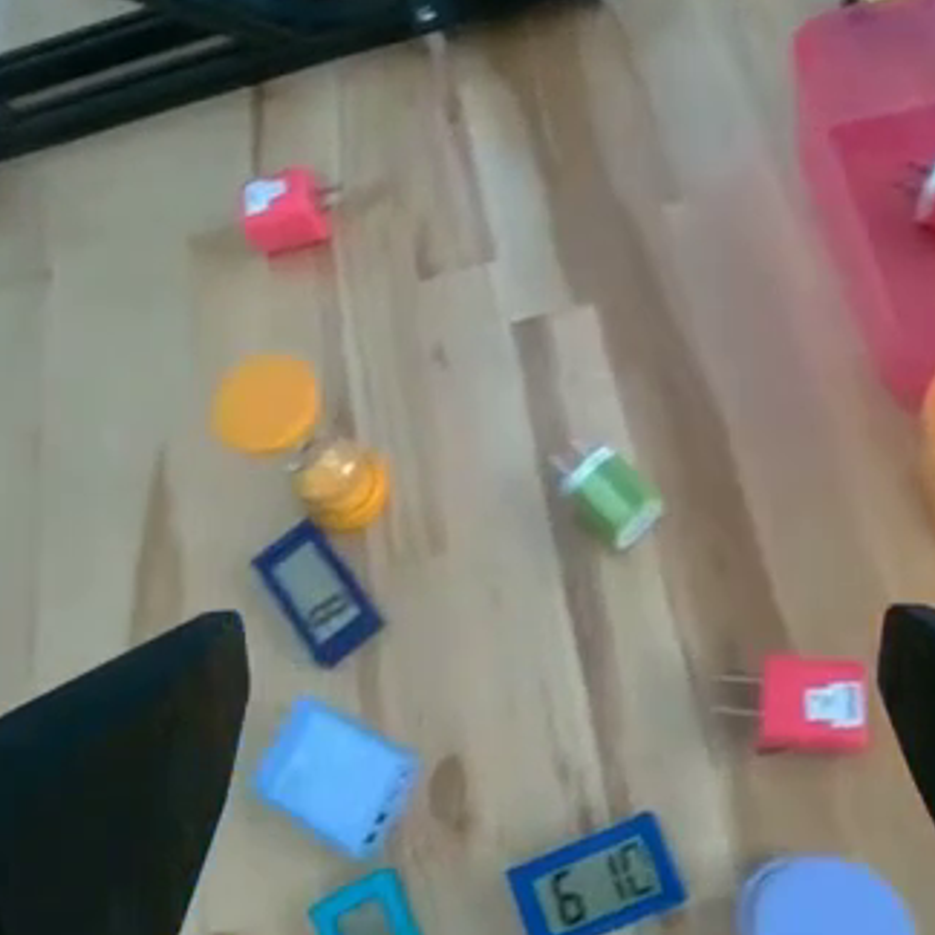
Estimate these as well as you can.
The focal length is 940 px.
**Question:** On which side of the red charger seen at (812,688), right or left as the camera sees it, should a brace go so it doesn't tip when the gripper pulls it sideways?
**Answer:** Left.

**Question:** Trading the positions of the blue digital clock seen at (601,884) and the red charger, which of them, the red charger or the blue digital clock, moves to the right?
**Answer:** The blue digital clock.

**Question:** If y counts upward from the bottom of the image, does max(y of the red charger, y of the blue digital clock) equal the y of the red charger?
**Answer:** Yes.

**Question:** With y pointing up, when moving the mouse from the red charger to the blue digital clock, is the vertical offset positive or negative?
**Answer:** Negative.

